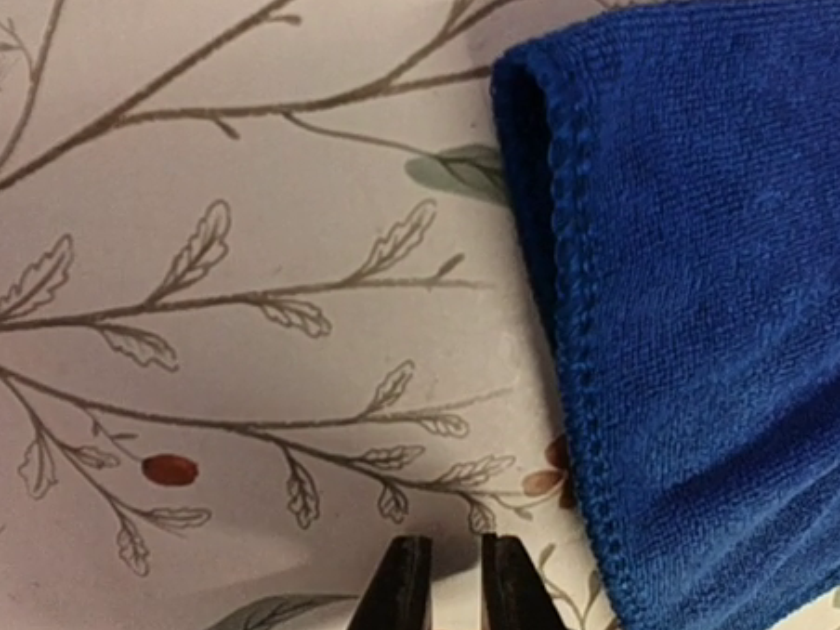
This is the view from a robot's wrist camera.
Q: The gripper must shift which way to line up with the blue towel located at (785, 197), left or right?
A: Right!
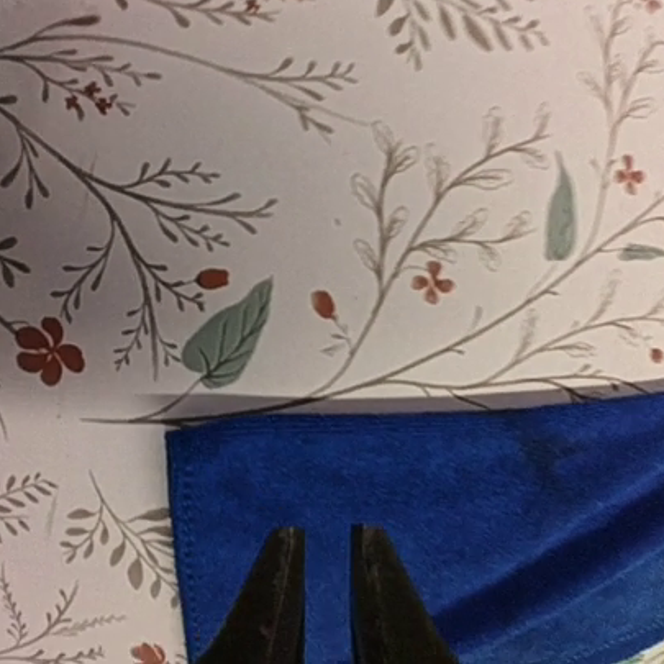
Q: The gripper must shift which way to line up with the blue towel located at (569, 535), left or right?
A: Right!
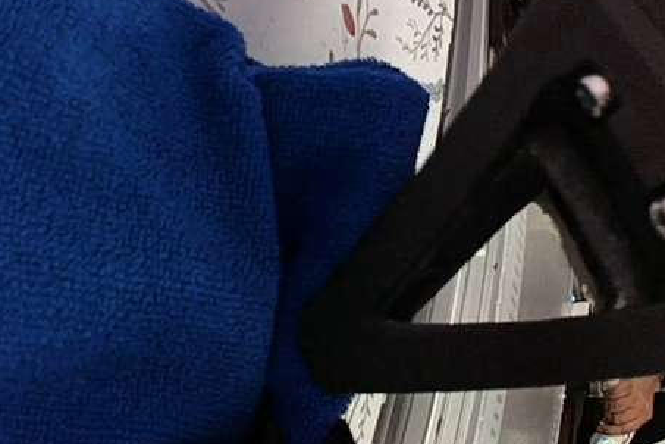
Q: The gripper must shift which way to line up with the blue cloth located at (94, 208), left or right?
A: Left!
